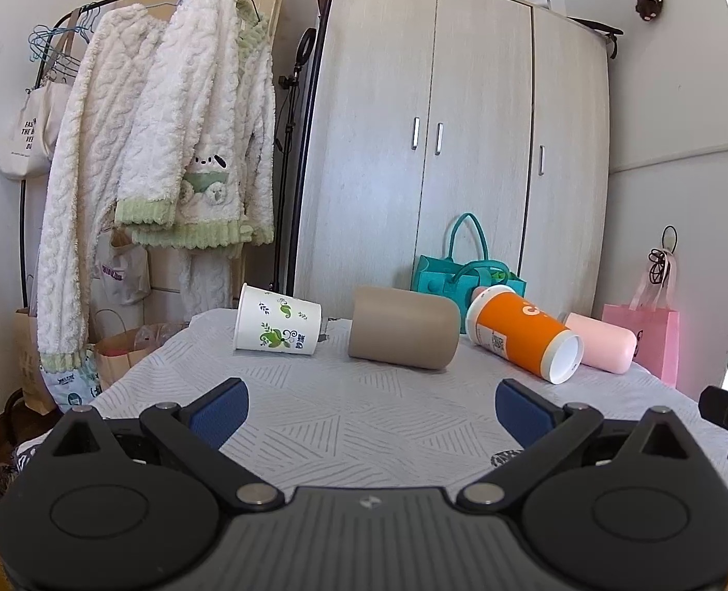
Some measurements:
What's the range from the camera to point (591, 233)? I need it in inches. 46.0in
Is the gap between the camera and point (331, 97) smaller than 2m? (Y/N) Y
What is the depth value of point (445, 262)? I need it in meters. 1.047m
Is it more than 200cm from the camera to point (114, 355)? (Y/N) N
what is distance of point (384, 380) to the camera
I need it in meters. 0.345m
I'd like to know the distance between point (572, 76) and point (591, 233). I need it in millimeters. 569mm
